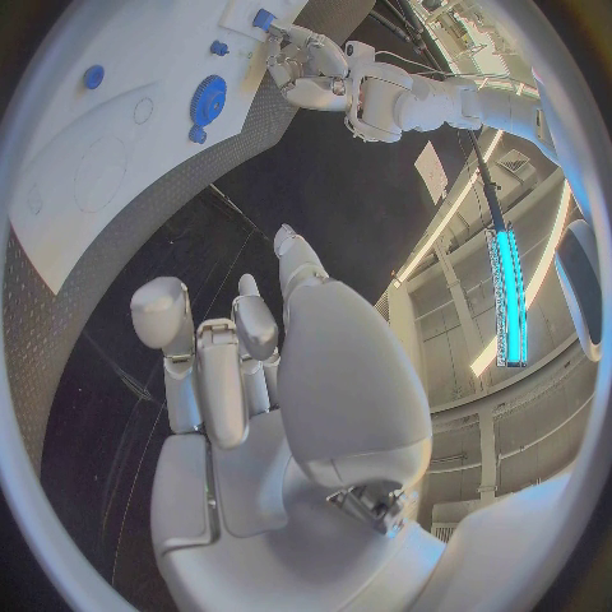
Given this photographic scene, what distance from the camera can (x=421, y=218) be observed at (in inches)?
39.57

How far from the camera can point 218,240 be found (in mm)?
810

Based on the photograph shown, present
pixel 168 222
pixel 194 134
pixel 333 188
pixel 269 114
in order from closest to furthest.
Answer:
pixel 194 134 → pixel 269 114 → pixel 168 222 → pixel 333 188

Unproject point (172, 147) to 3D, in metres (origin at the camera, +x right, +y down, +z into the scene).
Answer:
(-0.173, -0.172, 0.156)

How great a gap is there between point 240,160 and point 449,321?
322.4 centimetres

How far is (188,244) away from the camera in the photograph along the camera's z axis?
69.3 centimetres

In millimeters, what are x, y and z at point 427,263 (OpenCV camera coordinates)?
(2449, -649, 2742)

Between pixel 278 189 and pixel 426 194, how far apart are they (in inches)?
40.14

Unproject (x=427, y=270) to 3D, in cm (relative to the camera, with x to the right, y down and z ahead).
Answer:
(245.0, -53.1, 275.5)

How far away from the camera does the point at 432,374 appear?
2210 millimetres

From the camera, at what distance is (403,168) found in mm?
866

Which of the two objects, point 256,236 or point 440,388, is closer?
point 256,236

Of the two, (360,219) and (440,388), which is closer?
(360,219)

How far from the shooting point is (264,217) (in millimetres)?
996

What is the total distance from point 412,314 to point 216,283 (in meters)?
3.094

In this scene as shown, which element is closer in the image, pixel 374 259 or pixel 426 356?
pixel 374 259

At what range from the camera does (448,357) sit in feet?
6.799

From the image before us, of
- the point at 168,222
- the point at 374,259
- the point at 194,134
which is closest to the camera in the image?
the point at 194,134

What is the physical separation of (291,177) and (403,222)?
31.26 inches

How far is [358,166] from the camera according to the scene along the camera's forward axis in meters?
0.875

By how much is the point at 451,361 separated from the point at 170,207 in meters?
3.221

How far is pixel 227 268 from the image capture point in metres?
0.817

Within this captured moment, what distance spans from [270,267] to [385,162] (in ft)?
2.941
